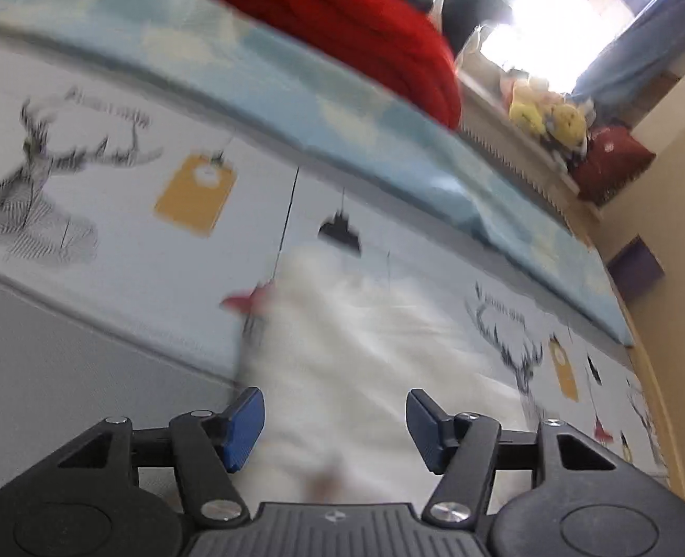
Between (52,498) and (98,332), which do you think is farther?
(98,332)

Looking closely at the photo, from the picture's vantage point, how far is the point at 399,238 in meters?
0.544

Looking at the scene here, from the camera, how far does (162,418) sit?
22.4 cm

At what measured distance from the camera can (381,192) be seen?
604 mm

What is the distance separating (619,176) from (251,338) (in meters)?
1.628

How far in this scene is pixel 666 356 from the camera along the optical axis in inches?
43.03

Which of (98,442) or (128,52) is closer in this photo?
(98,442)

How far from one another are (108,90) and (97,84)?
0.023m

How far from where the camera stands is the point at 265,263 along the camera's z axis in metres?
0.369

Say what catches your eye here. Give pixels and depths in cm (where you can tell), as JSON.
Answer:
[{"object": "small white garment", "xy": [350, 361]}, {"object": "grey mat", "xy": [35, 351], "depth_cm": 19.6}, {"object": "printed sheet", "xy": [140, 188], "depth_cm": 33.4}, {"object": "light-blue blanket", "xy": [297, 105], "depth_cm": 58.1}]

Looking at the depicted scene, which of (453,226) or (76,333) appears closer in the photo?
(76,333)

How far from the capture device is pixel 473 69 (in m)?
1.346

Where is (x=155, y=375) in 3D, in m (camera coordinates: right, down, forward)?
(-0.128, 0.065, 0.240)

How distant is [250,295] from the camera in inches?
13.15

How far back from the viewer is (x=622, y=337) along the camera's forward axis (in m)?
0.929

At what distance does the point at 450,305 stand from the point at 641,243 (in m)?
1.287

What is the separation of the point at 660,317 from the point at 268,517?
5.650 ft

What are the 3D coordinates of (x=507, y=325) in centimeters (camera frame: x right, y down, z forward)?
(25.9, 7.1, 57.0)
